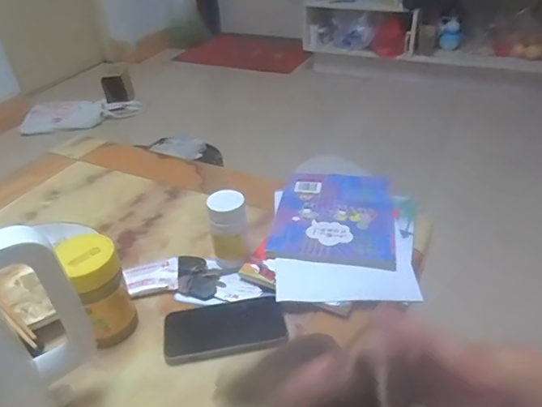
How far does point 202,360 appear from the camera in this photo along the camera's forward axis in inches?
20.48

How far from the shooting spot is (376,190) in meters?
0.752

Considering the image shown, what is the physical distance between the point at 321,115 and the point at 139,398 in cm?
195.5

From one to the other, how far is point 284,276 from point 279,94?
1.886m

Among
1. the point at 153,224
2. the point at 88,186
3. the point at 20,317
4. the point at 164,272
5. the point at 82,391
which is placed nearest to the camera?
the point at 82,391

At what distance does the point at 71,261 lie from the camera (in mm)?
500

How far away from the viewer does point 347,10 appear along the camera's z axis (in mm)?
2350

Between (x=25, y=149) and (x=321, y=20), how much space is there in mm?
1612

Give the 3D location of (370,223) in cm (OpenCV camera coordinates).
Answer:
(14.7, 2.9, 66.8)

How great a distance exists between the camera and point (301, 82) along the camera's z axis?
2.302 m

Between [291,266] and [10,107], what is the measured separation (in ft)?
6.589

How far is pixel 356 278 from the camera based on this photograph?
59.8 centimetres

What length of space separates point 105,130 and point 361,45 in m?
1.376

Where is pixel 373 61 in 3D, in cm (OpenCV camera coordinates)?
(54.7, -76.1, 241.8)

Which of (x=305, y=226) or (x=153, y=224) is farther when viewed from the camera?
(x=153, y=224)

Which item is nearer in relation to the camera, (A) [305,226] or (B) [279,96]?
(A) [305,226]

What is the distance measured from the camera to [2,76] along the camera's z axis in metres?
2.063

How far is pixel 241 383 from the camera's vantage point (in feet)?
0.935

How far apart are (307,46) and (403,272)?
209.7cm

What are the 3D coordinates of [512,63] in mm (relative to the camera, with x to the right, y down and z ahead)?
(1308, -757, 2446)

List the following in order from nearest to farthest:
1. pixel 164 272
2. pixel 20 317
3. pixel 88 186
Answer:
1. pixel 20 317
2. pixel 164 272
3. pixel 88 186

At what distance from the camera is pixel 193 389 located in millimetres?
491

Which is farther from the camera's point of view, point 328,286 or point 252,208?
point 252,208
